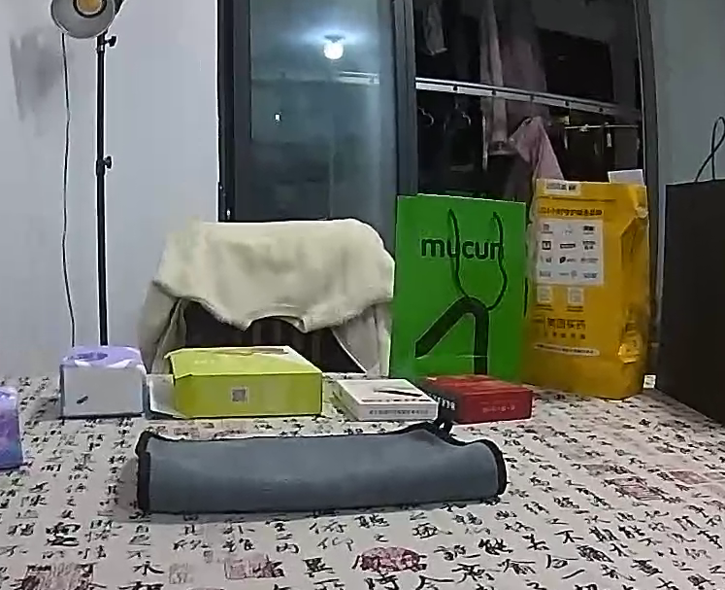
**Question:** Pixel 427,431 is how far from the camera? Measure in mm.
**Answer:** about 712 mm

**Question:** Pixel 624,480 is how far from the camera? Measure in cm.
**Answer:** about 64.7 cm

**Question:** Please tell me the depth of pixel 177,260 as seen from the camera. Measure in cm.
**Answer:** about 175.3 cm

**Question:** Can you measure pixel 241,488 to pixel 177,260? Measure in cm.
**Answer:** about 130.1 cm

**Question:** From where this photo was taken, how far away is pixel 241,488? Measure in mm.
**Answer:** about 526 mm

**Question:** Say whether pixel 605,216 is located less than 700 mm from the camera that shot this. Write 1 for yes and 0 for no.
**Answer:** 0

